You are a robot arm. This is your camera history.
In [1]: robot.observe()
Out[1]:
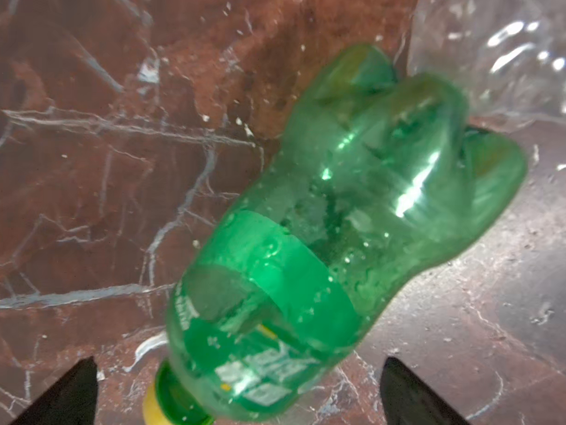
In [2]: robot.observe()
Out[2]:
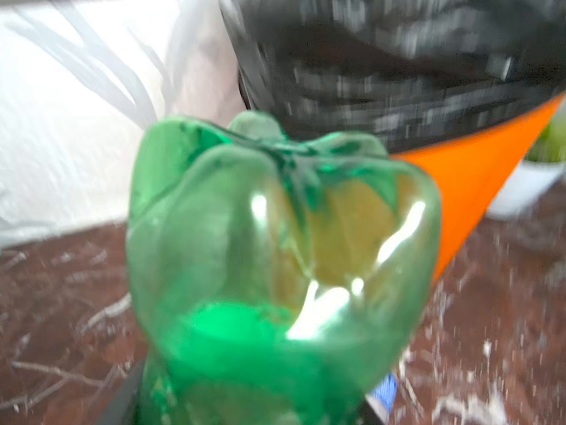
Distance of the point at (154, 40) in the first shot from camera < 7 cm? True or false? false
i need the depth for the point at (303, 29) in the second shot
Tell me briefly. Looks like 18.3 cm.
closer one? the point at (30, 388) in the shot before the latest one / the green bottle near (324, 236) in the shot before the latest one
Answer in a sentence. It's the green bottle near (324, 236) in the shot before the latest one.
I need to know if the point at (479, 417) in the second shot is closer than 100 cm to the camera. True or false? true
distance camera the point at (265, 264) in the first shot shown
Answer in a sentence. It's about 8.9 cm away.
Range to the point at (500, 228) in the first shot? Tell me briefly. Close to 13.3 cm.
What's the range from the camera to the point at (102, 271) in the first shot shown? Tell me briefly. 16.5 cm, roughly.
